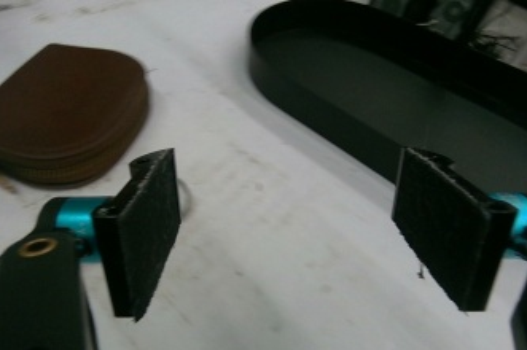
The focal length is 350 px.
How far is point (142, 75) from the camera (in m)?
0.230
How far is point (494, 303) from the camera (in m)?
0.175
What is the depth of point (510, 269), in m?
0.188
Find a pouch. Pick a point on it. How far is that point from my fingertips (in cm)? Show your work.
Where the fingertips would meet: pixel (286, 210), depth ≈ 11.2 cm
Pouch: pixel (53, 112), depth ≈ 19.9 cm
Ahead = object depth − fingertip depth = 19.9 − 11.2 = 8.7 cm
Right of the fingertips ≈ -12.8 cm
Down from the fingertips ≈ -5.2 cm
Distance = √(ahead² + right² + down²) = √(8.7² + (-12.8)² + (-5.2)²) = 16.3 cm
